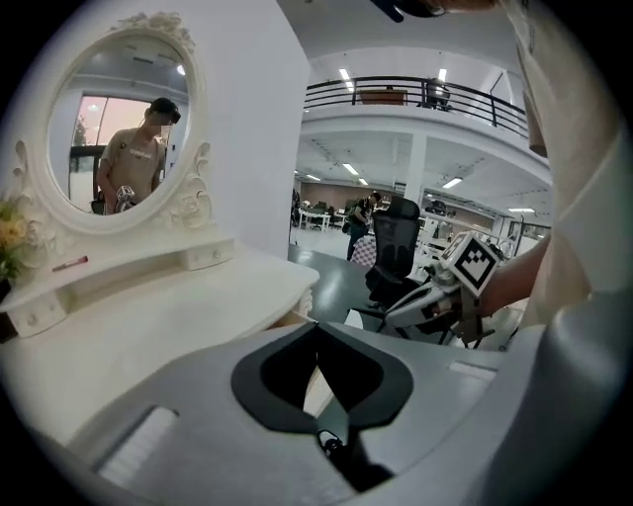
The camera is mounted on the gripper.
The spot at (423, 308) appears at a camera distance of 19.0 centimetres.
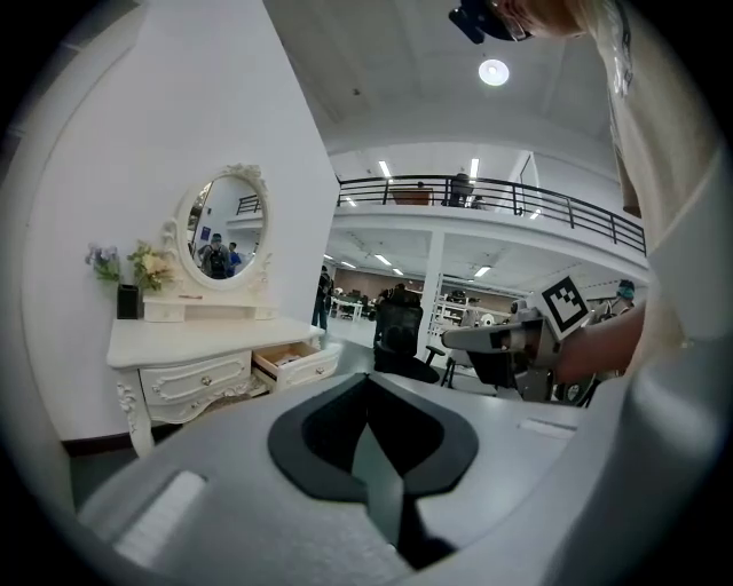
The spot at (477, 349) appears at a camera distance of 19.8 centimetres.
